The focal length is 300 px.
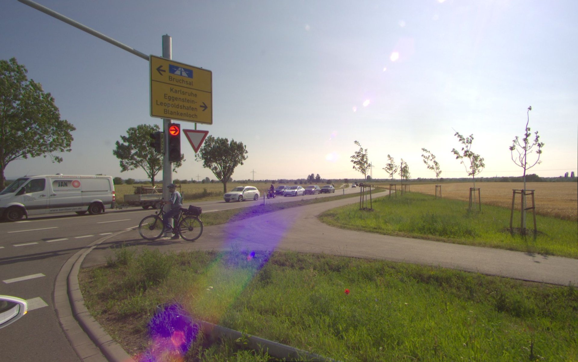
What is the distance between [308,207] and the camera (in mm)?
23955

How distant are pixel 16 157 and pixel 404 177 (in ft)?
156

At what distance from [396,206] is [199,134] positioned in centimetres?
1955

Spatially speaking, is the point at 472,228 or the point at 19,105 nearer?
the point at 472,228

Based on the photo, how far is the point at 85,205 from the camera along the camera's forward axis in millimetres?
17126

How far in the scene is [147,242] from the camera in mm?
8420

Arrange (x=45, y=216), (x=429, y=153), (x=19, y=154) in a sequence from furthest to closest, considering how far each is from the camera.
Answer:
(x=429, y=153)
(x=19, y=154)
(x=45, y=216)

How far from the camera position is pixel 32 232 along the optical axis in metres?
10.1

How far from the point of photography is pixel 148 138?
3780 centimetres

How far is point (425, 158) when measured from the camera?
36.7 m

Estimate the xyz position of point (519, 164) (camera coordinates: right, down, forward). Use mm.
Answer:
(9687, -872, 12462)

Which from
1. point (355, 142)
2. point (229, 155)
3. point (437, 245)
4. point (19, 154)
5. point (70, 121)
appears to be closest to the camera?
point (437, 245)

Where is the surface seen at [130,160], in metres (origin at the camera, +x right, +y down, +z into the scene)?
(-19.79, -3.14, 36.72)

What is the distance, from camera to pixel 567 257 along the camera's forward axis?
26.4 feet

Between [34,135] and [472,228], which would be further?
[34,135]

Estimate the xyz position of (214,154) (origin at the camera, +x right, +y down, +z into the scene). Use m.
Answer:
(-12.37, -5.14, 48.74)

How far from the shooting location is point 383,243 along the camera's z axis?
9.36 metres

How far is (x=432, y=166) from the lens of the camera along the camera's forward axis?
36.4 meters

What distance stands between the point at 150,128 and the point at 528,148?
3779 cm

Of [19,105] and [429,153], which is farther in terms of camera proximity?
[429,153]

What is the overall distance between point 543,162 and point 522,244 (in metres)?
4.79

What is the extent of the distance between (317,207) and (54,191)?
1703 cm

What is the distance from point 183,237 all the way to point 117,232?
9.89ft
